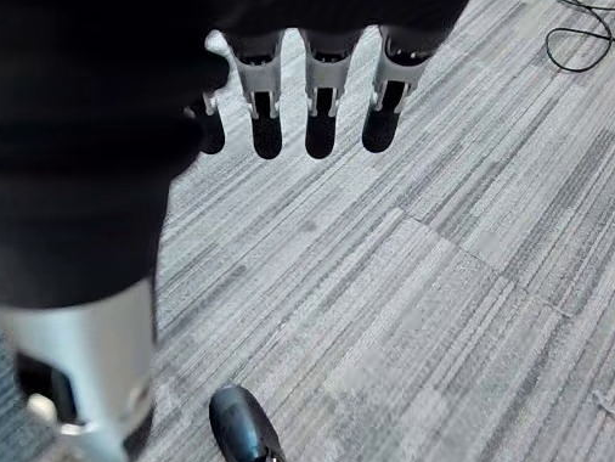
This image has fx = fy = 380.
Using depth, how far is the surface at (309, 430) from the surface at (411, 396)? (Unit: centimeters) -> 14.2 centimeters
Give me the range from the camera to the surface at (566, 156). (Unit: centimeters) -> 71.2 centimeters
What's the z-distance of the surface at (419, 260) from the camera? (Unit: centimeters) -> 60.4 centimeters
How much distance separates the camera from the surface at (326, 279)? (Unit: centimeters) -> 59.3 centimeters
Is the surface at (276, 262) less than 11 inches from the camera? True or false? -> false
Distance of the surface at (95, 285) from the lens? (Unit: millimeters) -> 99 millimeters
